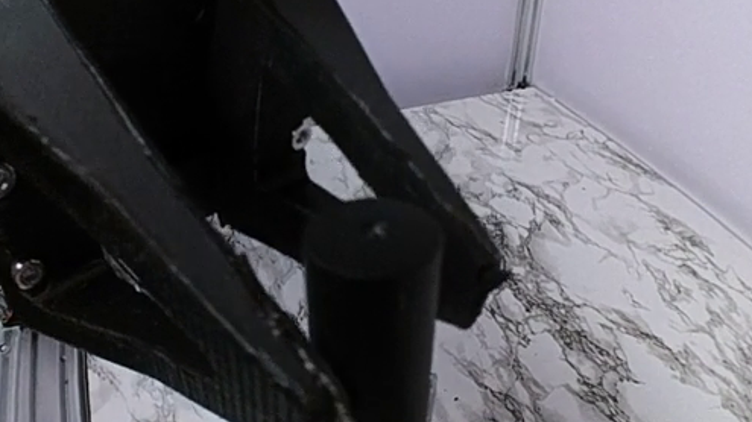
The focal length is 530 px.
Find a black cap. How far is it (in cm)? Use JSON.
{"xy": [372, 331], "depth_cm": 5.0}
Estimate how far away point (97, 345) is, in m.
0.080
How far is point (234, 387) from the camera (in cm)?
6.1
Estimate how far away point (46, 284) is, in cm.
8.6
